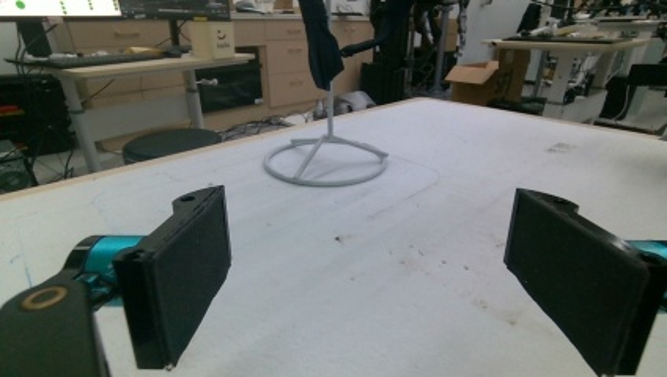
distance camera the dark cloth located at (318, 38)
~0.260 metres
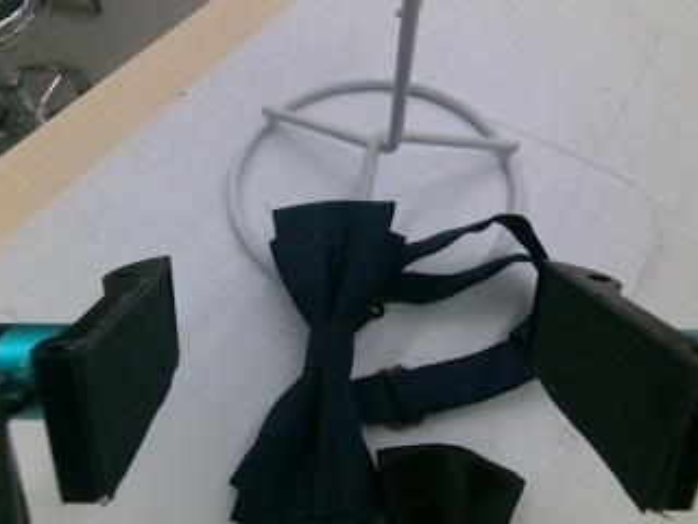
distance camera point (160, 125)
~0.243 metres
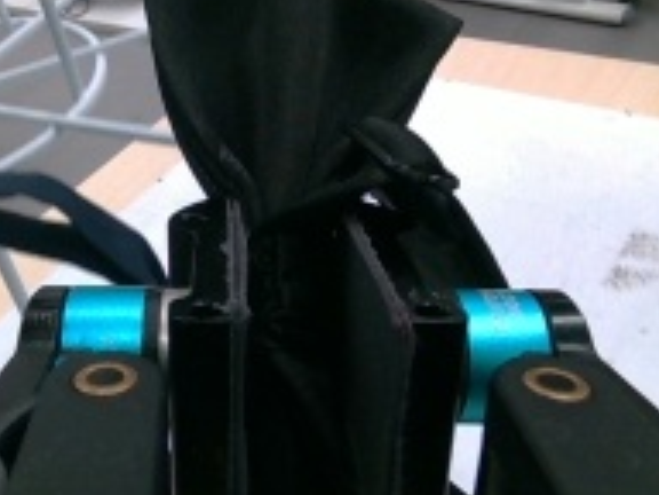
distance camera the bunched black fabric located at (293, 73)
~0.093 metres
